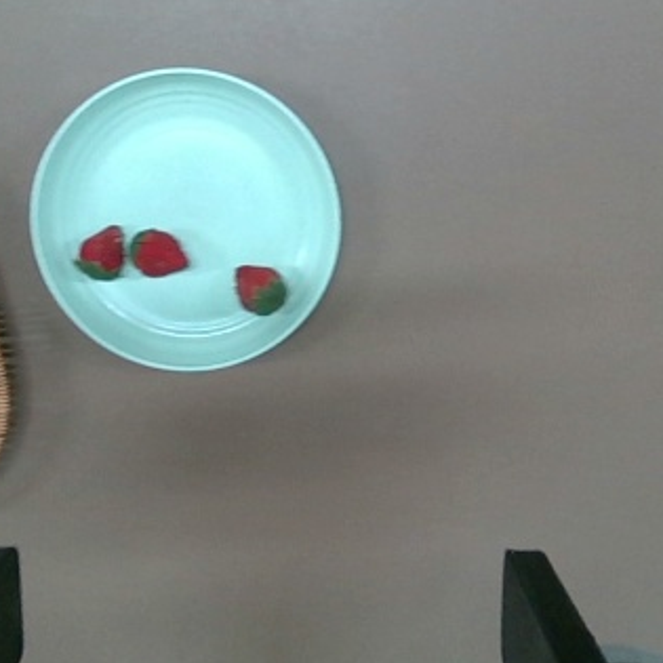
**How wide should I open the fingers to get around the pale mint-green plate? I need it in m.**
0.200 metres

